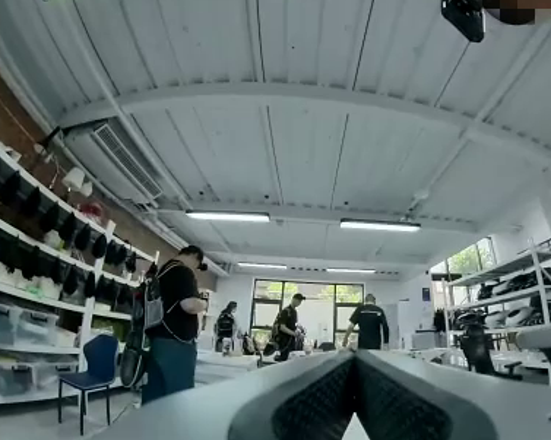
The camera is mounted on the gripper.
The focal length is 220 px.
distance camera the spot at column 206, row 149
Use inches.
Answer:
109.2 inches
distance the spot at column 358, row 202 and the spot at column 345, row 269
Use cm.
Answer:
226.2 centimetres
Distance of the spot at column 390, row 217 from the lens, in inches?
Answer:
130.2 inches
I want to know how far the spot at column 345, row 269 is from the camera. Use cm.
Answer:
489.3 centimetres
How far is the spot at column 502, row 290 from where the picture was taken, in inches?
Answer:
70.7 inches
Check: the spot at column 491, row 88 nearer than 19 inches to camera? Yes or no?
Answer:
no
